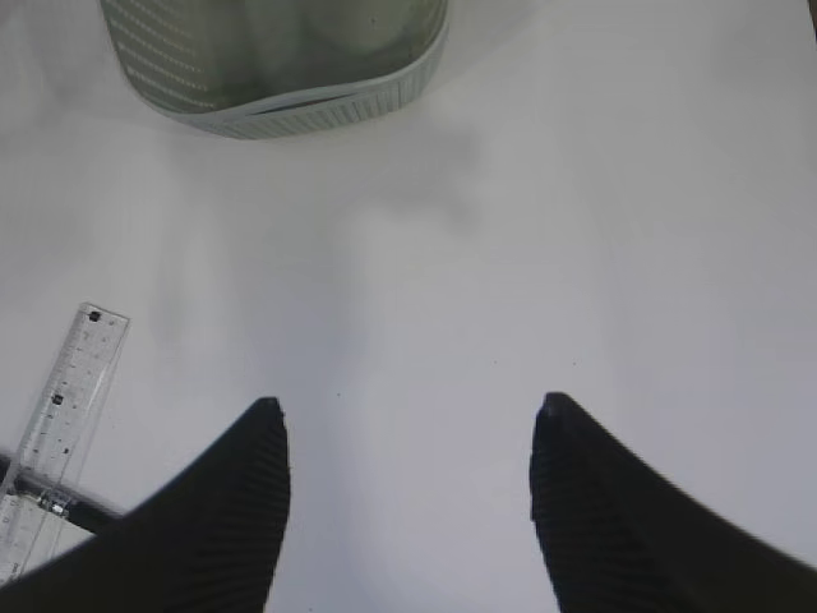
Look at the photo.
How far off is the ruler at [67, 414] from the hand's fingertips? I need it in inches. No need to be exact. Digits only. 12
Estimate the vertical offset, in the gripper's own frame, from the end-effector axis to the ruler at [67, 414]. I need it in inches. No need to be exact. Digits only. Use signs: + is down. 6
